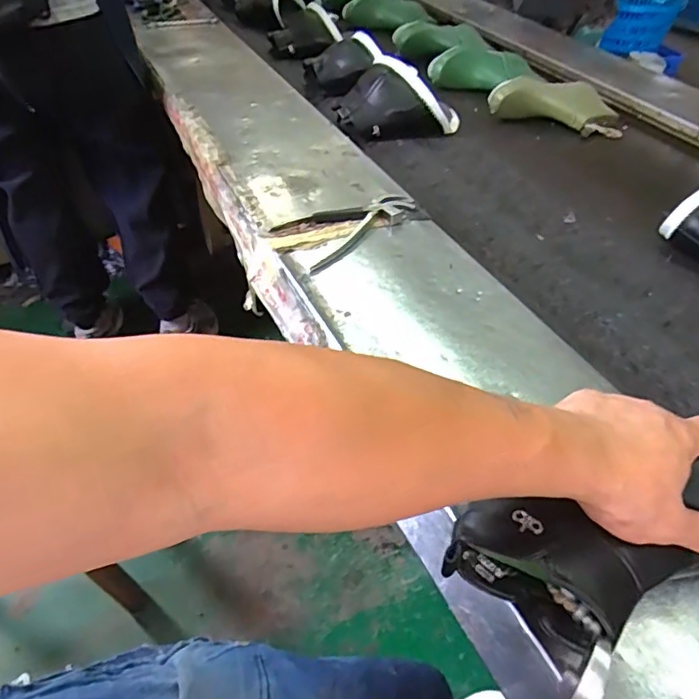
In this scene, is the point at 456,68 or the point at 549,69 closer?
the point at 456,68

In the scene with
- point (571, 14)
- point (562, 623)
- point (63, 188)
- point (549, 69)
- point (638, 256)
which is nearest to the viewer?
point (562, 623)

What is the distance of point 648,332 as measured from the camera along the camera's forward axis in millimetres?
660

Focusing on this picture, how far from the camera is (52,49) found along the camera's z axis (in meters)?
0.902

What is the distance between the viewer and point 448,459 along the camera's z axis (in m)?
0.266

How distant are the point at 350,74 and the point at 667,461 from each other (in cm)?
103.2

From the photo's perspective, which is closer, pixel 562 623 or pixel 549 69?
pixel 562 623

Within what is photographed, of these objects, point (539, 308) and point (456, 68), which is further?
point (456, 68)

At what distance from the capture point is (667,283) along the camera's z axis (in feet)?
2.418

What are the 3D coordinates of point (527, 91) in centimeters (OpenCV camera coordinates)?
(34.5, -50.1, 106.6)

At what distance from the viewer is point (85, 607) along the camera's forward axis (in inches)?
40.24

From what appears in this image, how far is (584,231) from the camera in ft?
2.718

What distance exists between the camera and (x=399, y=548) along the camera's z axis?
115.7cm

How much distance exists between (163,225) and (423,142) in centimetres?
66.5

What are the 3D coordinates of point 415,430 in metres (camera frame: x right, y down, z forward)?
(0.031, 0.038, 0.256)

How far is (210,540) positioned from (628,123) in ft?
4.050

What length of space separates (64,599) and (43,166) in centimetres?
84.0

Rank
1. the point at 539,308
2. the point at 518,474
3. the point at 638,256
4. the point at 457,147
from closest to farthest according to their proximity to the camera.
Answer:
1. the point at 518,474
2. the point at 539,308
3. the point at 638,256
4. the point at 457,147

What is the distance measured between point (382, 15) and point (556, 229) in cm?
98.7

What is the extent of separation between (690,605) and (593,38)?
6.756ft

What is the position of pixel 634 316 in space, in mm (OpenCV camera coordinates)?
(354, -40, 681)

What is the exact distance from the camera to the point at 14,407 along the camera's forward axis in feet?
0.589

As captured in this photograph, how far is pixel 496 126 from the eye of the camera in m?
1.100
